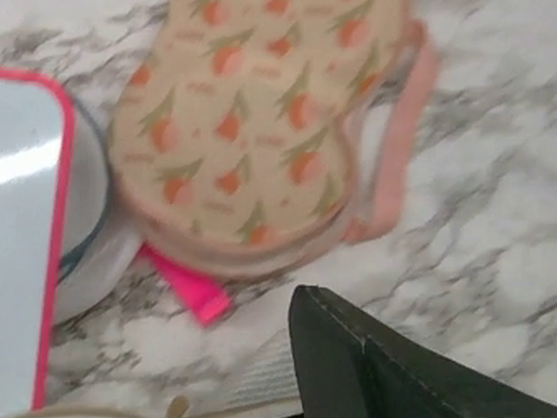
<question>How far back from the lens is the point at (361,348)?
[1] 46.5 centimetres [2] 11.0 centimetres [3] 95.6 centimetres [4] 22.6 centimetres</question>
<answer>[2]</answer>
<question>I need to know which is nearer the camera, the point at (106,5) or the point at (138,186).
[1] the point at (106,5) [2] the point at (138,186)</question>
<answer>[2]</answer>
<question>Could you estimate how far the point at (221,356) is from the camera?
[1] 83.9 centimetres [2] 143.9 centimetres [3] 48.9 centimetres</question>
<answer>[3]</answer>
